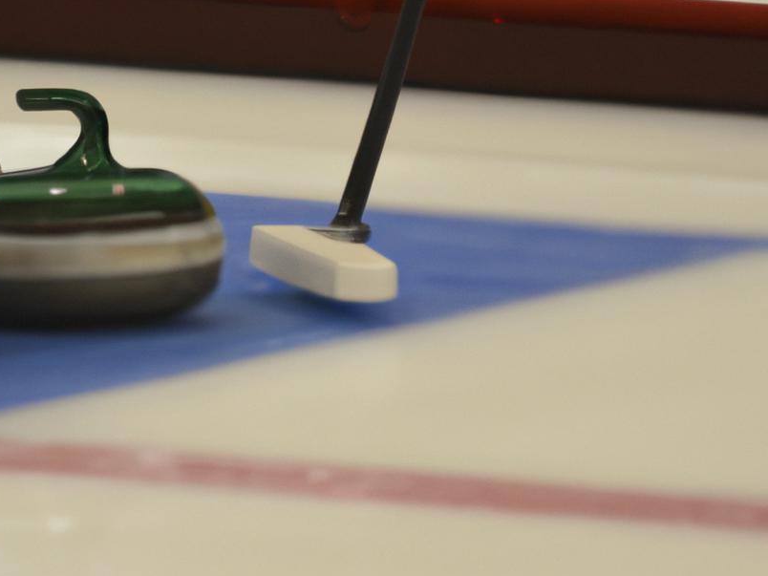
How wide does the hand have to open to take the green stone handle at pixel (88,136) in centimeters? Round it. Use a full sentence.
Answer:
Edge to edge, the green stone handle at pixel (88,136) spans 12 cm.
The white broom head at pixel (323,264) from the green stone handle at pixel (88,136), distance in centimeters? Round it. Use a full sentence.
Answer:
The vector from the white broom head at pixel (323,264) to the green stone handle at pixel (88,136) has a length of 31 cm.
